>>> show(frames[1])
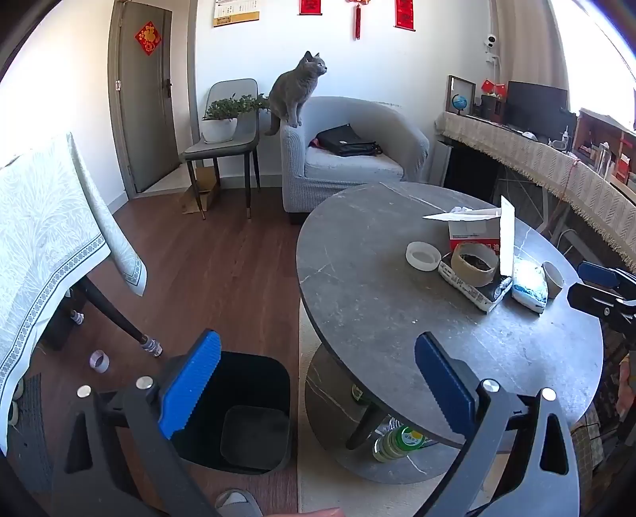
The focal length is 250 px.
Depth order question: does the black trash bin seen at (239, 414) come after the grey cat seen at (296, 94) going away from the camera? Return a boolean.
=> False
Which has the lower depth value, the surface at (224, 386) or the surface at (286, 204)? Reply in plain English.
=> The nearer one is the surface at (224, 386).
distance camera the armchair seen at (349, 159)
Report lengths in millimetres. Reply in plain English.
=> About 1109 mm.
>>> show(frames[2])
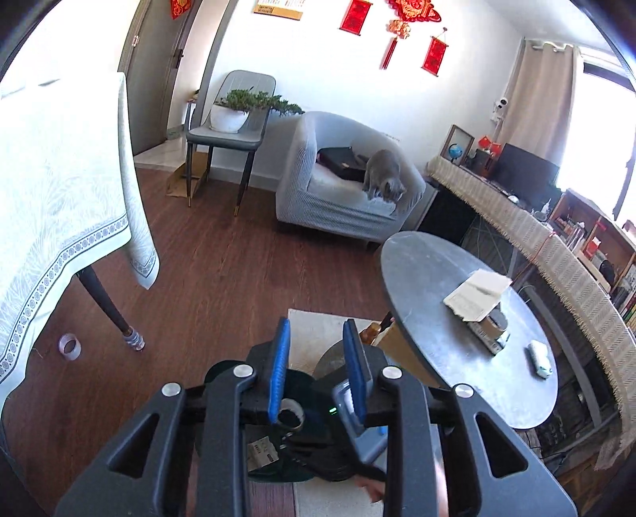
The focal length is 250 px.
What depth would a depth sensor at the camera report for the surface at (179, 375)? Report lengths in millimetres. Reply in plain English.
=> It's 575 mm away.
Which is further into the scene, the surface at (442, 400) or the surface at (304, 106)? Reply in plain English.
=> I think the surface at (304, 106).
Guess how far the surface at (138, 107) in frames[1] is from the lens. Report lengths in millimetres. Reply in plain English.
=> Close to 1456 mm.
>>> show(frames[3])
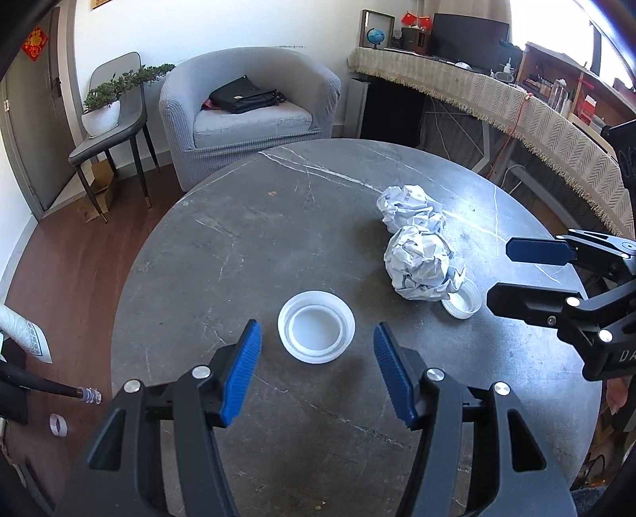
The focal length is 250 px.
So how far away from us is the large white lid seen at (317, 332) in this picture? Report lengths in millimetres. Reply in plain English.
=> It's 128 mm away.
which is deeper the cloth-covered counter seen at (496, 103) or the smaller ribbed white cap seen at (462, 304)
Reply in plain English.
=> Farther: the cloth-covered counter
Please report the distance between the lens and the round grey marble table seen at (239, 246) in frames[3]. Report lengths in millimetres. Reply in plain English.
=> About 170 mm from the camera.
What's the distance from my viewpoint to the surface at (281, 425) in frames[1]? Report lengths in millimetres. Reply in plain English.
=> It's roughly 523 mm from the lens.
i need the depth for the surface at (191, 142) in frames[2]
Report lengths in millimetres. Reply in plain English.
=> Somewhere near 1030 mm.
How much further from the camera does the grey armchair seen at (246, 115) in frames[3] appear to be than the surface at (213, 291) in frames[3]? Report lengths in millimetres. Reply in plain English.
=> Around 683 mm, I think.
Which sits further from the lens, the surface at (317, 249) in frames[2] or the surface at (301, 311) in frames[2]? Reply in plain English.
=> Looks like the surface at (317, 249) in frames[2].
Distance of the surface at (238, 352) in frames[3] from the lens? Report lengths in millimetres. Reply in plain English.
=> It's 89 mm away.
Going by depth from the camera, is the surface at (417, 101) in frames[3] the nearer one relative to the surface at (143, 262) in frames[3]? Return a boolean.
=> False
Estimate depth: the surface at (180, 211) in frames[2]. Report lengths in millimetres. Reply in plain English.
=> Looks like 1190 mm.
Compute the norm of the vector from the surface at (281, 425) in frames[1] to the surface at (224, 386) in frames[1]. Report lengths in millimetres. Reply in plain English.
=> Roughly 175 mm in a straight line.
